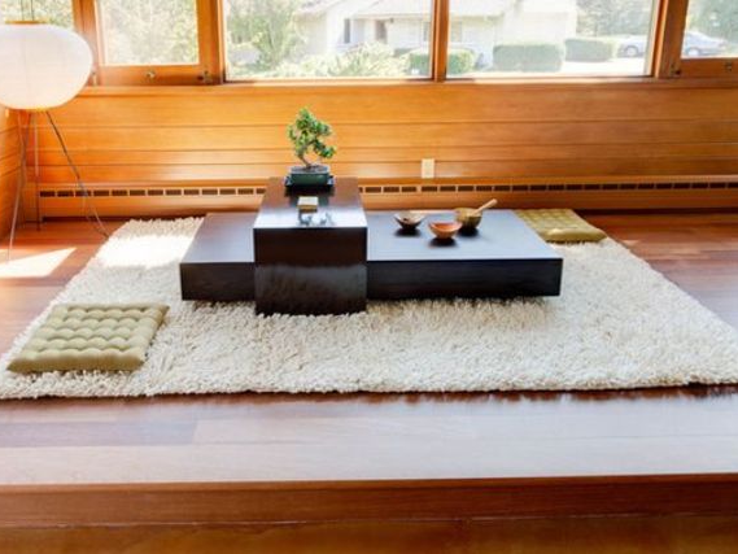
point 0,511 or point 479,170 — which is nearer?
point 0,511

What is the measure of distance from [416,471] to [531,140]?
9.31 ft

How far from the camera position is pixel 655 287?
336 cm

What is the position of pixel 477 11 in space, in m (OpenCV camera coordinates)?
(0.59, -1.45, 4.33)

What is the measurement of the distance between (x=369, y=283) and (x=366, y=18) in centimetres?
187

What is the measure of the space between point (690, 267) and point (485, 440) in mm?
1893

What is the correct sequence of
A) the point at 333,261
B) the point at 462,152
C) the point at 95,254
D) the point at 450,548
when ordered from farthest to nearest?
the point at 462,152 → the point at 95,254 → the point at 333,261 → the point at 450,548

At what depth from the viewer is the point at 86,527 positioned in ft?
6.74

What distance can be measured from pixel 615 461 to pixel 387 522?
633mm

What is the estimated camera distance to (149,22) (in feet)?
13.8

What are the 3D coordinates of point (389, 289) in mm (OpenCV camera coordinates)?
(82, 52, 3158)

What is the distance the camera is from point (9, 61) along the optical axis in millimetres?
3335

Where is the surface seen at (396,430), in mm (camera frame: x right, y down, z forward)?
(78, 439, 2281)

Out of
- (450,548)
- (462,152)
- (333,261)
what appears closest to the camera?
(450,548)

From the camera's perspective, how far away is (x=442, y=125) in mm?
4416

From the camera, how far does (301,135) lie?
3.54 m

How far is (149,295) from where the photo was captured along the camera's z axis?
10.7ft

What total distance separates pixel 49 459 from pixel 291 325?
105 cm

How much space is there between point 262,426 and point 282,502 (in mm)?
300

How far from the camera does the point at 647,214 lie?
15.1 ft

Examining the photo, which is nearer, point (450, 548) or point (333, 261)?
point (450, 548)

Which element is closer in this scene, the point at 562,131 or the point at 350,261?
the point at 350,261

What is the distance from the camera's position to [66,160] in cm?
434
